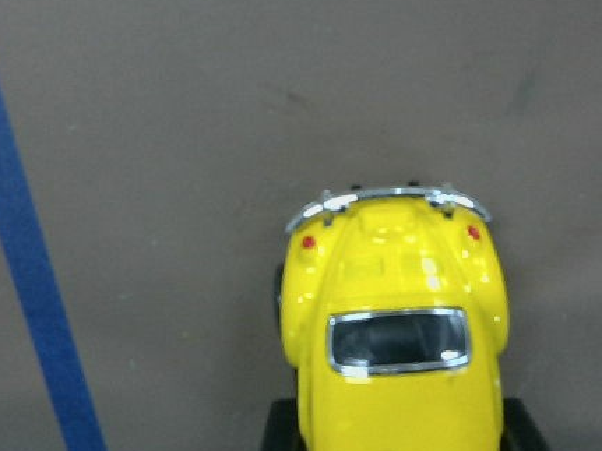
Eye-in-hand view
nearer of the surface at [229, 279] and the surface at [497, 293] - the surface at [497, 293]
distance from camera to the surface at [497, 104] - 13.5 centimetres
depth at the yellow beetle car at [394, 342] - 12.1 centimetres
